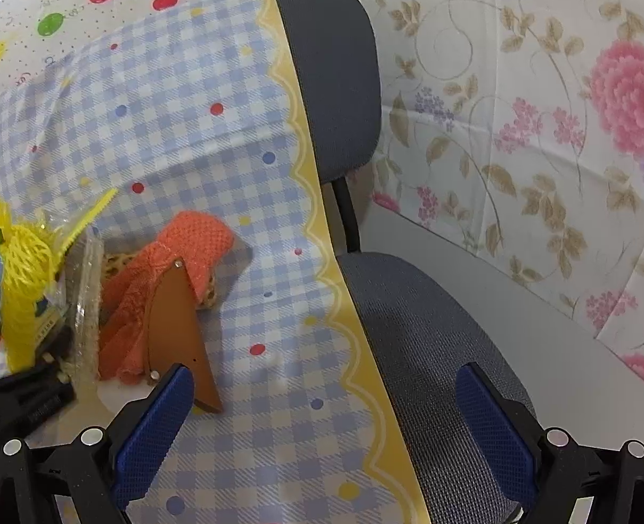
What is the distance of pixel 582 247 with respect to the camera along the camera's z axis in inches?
11.10

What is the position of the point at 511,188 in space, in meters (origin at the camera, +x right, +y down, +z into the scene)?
(0.230, -0.091, 0.345)

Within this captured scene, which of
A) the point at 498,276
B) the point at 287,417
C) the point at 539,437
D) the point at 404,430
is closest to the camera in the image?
the point at 539,437

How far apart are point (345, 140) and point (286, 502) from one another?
0.36 m

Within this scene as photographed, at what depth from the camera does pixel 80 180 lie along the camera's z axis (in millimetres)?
312

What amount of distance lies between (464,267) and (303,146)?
0.30 metres

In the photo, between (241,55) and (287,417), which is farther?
(241,55)

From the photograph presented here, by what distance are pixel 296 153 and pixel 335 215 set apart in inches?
4.32

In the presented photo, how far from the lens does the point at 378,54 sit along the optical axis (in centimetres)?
43.1

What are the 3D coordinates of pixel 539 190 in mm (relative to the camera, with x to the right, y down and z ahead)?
(249, -84, 310)

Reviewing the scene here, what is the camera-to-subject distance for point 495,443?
7.3 centimetres

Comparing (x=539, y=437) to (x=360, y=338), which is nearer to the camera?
(x=539, y=437)

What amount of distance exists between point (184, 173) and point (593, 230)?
0.46 meters

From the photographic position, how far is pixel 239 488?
0.18 m

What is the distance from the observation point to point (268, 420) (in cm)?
22.7

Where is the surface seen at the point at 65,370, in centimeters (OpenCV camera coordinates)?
(-17.7, 7.2, 16.6)

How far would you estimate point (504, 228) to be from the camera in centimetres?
37.8

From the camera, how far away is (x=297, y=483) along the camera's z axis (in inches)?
7.14

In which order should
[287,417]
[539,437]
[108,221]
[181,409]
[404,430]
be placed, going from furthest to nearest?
[108,221]
[287,417]
[404,430]
[181,409]
[539,437]

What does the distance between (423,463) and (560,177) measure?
0.31m

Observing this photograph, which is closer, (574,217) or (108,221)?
(574,217)

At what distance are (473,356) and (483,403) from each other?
0.18 m

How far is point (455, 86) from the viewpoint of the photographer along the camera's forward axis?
350mm
